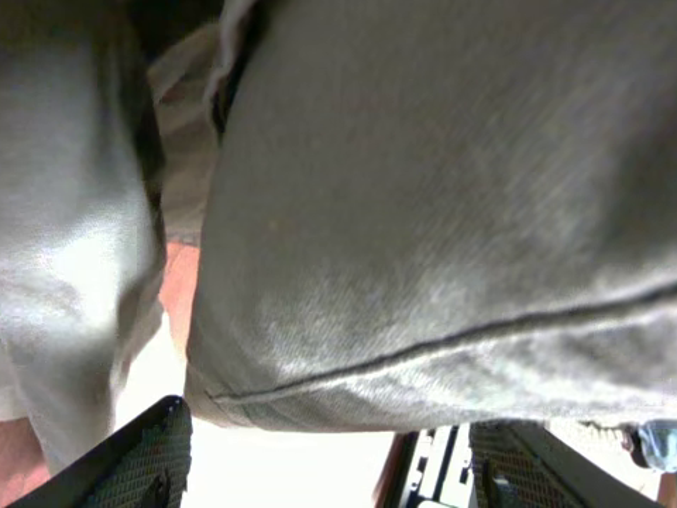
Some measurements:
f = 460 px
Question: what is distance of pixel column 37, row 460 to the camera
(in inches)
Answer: 10.6 inches

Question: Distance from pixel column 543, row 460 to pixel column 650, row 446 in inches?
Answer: 50.4 inches

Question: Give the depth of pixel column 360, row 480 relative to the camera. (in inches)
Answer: 13.6 inches

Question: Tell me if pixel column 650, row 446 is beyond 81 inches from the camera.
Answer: no

